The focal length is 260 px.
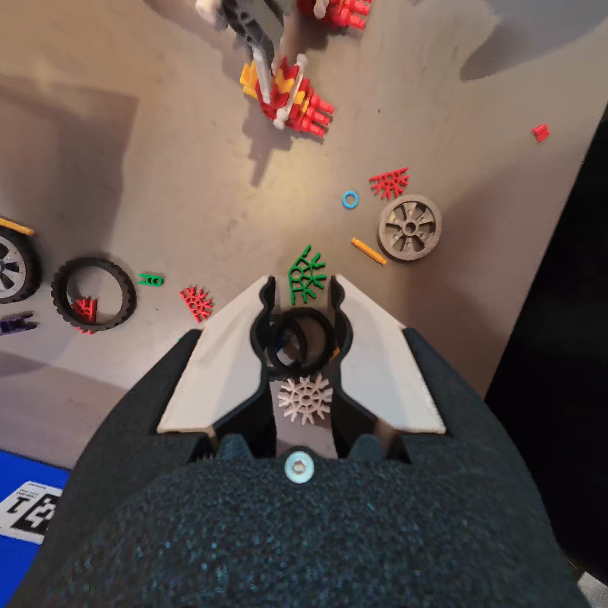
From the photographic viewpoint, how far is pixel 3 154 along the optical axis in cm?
14.5

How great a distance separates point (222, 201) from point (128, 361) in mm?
121

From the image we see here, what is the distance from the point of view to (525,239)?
0.161 meters

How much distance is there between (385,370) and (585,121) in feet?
0.664

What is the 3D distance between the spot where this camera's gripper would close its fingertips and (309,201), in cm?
4.7

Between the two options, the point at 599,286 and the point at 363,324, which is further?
the point at 599,286

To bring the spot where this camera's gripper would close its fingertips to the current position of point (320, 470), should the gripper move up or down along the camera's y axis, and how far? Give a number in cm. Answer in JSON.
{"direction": "down", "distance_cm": 4.9}

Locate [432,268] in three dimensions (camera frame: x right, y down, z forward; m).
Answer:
(0.082, -0.023, 0.163)

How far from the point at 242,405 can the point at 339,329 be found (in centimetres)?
5.2

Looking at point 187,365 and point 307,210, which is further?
point 307,210

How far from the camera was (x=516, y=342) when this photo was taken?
0.583 feet

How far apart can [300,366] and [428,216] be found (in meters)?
0.122

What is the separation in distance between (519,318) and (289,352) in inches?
6.33

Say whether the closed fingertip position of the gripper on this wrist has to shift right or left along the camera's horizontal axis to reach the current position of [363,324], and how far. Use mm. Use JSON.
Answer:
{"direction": "right", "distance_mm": 22}

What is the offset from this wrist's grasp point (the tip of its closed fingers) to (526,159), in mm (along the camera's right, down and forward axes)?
(133, -71, 1)

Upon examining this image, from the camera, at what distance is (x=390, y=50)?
0.462ft

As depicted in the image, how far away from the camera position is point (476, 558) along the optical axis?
4.0 centimetres

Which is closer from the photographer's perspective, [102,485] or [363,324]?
[102,485]

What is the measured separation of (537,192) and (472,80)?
0.249ft

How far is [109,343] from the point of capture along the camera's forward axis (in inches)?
6.57

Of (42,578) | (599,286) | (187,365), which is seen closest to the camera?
(42,578)

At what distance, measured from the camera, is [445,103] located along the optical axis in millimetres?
146

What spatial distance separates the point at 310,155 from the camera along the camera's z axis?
0.491ft

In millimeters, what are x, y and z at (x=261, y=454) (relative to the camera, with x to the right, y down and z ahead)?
(-30, 105, 179)

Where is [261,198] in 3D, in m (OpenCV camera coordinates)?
(-0.025, -0.063, 0.153)

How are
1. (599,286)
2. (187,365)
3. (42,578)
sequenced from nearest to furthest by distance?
(42,578) → (187,365) → (599,286)

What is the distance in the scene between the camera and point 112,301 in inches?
6.38
